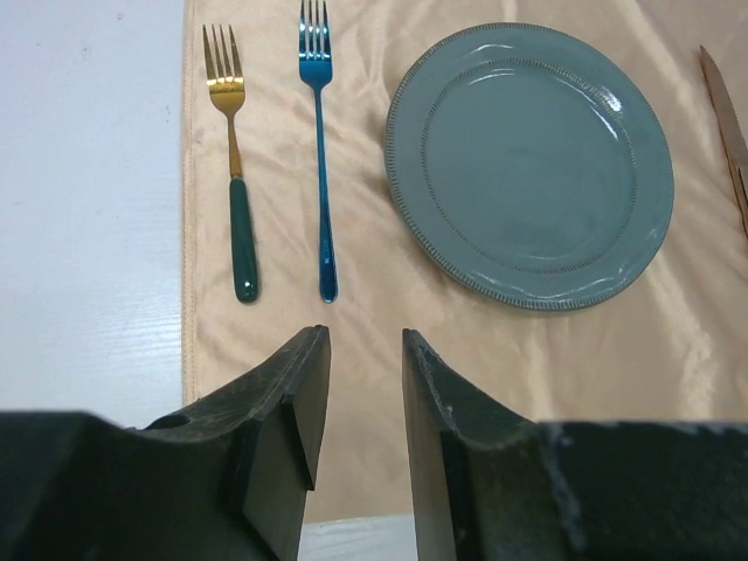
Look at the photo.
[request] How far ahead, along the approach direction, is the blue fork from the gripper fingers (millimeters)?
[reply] 257 mm.
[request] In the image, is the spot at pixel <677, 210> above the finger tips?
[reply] Yes.
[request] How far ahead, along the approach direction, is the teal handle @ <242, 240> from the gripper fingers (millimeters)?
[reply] 121 mm.
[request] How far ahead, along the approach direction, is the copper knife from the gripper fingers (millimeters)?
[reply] 281 mm.
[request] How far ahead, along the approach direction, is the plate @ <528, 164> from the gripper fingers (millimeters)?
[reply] 199 mm.
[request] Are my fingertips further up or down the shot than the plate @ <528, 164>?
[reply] Down.
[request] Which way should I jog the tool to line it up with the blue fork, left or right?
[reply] Left.
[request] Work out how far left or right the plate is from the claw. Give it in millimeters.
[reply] 111 mm right.
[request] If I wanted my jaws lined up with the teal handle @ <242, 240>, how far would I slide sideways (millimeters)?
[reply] 83 mm left.
